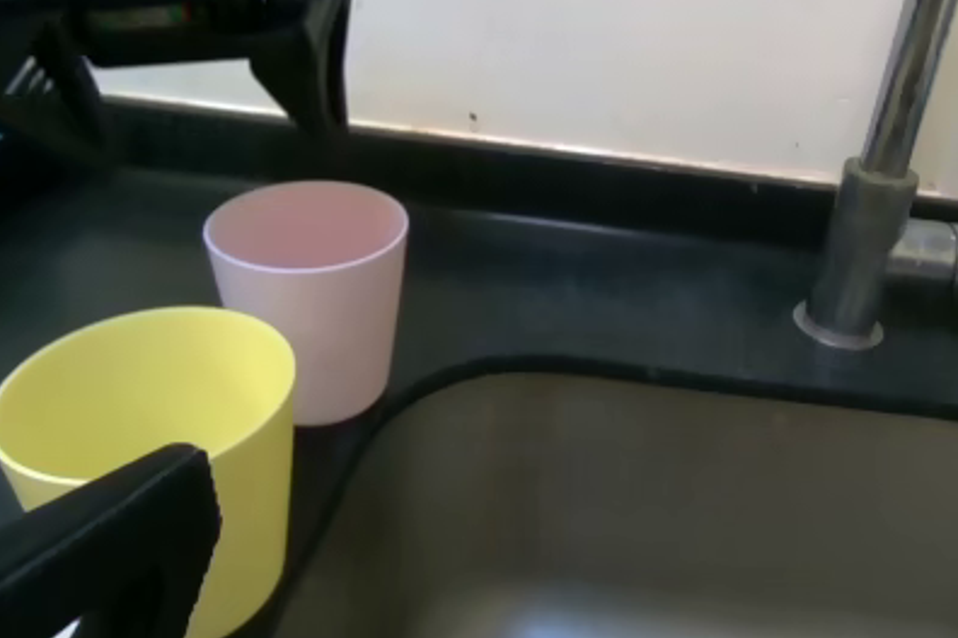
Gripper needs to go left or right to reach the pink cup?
left
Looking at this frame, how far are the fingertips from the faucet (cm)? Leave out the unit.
33.6
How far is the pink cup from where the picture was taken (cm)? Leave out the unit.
34.8
